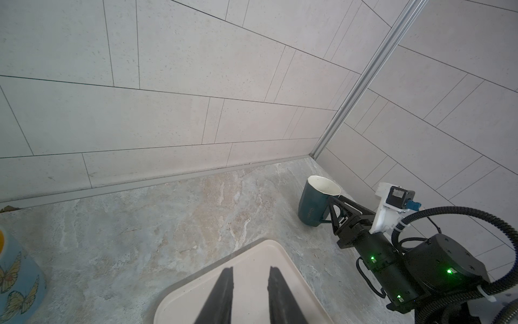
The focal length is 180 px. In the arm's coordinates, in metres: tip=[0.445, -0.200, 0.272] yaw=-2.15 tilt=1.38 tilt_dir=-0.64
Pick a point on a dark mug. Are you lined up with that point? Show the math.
Dark mug: pixel (315, 198)
Going straight down, the gripper lands: below the picture
Offset right in the picture: about 0.227 m
Offset up in the picture: about 0.267 m
Picture right, in the arm's axes = (cos(yaw), sin(yaw)) = (cos(-2.15), sin(-2.15)) = (-0.547, -0.837)
Picture up, in the arm's axes = (-sin(yaw), cos(yaw)) = (0.837, -0.547)
Move = offset right * picture right + offset up * picture up = 0.227 * (-0.547, -0.837) + 0.267 * (0.837, -0.547) = (0.099, -0.336) m
Target = tip + move = (0.445, -0.200) + (0.099, -0.336) = (0.544, -0.536) m
Distance to move = sqrt(0.099^2 + (-0.336)^2) = 0.350 m
Lined up (within 0.02 m)? 0.350 >= 0.02, so no
